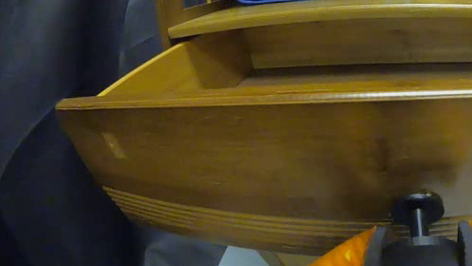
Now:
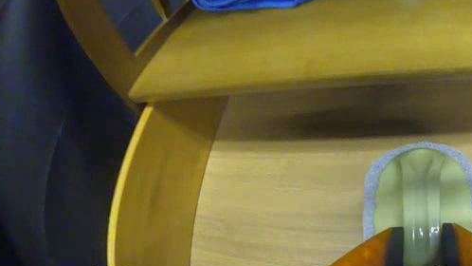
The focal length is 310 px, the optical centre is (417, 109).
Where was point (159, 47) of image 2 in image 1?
[205, 13]
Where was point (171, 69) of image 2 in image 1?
[210, 19]
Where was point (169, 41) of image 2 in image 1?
[213, 13]
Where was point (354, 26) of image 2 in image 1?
[358, 1]
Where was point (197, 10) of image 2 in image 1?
[237, 3]
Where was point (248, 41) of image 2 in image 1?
[279, 8]
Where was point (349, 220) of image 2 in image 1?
hidden
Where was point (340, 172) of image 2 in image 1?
hidden
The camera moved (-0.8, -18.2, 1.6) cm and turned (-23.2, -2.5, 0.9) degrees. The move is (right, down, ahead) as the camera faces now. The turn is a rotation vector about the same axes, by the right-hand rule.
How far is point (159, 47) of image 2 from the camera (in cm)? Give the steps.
Match in image 1: (205, 13)
Lens distortion: too large to triangulate
Depth by eye ≈ 23.8 cm
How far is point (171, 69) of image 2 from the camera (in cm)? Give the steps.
Match in image 1: (210, 19)
Lens distortion: too large to triangulate
Depth by eye ≈ 21.7 cm
